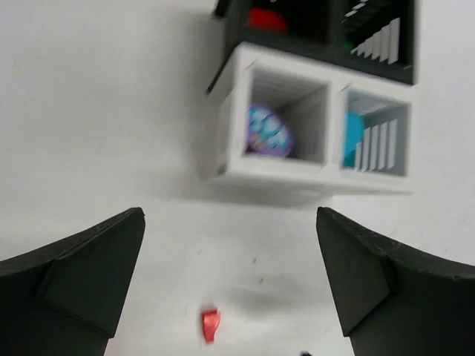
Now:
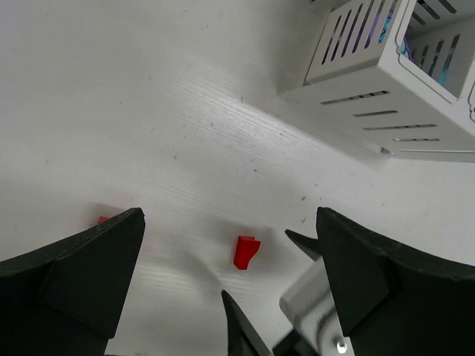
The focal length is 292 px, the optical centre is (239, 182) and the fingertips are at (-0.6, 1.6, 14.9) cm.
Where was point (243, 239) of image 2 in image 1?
[206, 312]
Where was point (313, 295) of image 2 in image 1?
out of view
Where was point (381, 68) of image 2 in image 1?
[235, 170]
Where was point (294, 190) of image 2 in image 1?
[243, 256]
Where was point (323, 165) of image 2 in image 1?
[265, 225]
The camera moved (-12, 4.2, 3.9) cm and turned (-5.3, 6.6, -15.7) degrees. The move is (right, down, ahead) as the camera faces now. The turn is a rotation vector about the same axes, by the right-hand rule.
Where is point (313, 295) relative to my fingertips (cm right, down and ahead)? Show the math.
Match in image 1: out of view, so can't triangulate
Estimated depth ≈ 13.7 cm
Right of the camera = (x - centre x) · depth / focal length = (313 - 239) · 13.7 / 292 = 3.5 cm
Down from the camera = (y - centre y) · depth / focal length = (295 - 182) · 13.7 / 292 = 5.3 cm
From the fingertips = (right, down, depth) - fingertips = (3.5, 5.3, 13.7) - (-0.6, 1.6, 14.9) = (4.1, 3.7, -1.2) cm
Would closing now pinch that exact spot? maybe
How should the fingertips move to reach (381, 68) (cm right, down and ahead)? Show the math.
Match in image 1: (235, 170)
Lens distortion: small
With the camera's turn undone = (235, 170) rotated by (5.3, -6.6, 15.7) degrees = (209, 138)
Shift in x = 209 - 381 = -172 px
Pixels from centre = 209 - 239 = -30 px
Depth = (focal length · move right - pixels from centre · move ahead) / shift = (292 · (-12) - (-30) · 3.9) / (-172) = (-3504 - (-117)) / (-172) = -3387 / (-172) = 19.7 cm
Right of the camera ≈ 9.7 cm
Down from the camera ≈ -7.8 cm
From the fingertips = (right, down, depth) - fingertips = (9.7, -7.8, 19.7) - (-0.6, 1.6, 14.9) = (10.3, -9.4, 4.8) cm
Would closing now pinch that exact spot? no
